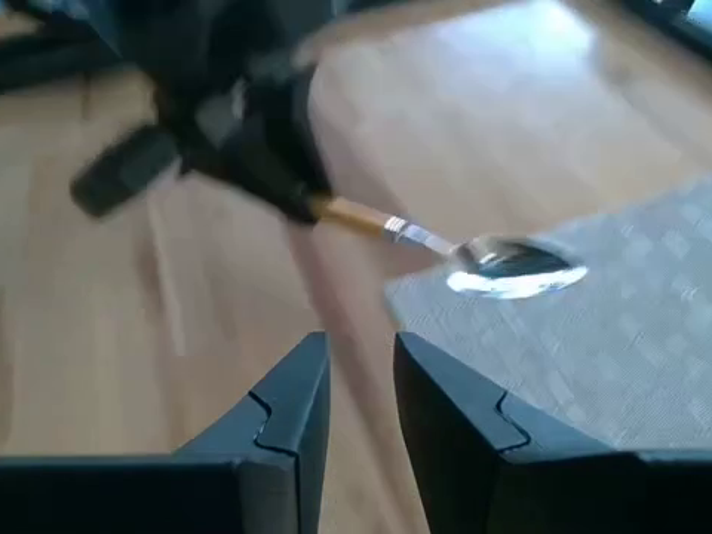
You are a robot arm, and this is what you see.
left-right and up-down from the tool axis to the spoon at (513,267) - right by 0.11 meters, down by 0.05 meters
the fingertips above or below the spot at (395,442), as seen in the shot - above
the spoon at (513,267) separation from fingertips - 0.23 meters
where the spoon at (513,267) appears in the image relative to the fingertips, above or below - above
